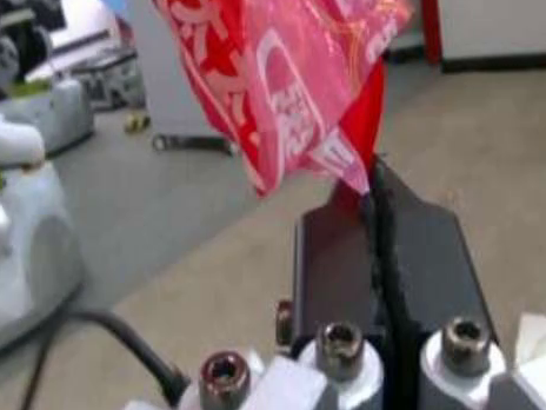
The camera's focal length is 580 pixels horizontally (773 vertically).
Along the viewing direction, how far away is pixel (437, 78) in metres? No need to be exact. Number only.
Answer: 2.3
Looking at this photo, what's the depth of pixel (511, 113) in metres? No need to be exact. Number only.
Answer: 1.7
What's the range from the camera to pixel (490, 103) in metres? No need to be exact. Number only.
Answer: 1.9
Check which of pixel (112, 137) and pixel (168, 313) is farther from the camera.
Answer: pixel (112, 137)
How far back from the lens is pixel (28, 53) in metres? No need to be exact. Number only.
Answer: 3.1
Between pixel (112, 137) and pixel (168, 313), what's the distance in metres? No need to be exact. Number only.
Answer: 2.1
